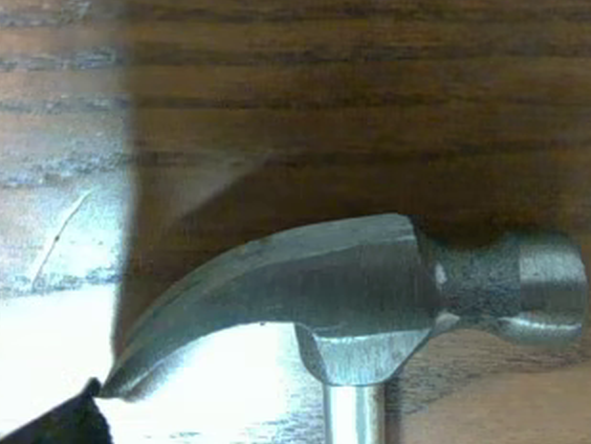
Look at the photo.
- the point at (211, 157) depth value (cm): 9.1
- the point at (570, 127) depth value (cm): 8.5
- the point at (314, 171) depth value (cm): 9.0
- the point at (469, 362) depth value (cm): 10.1
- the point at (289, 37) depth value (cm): 8.4
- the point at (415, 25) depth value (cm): 8.2
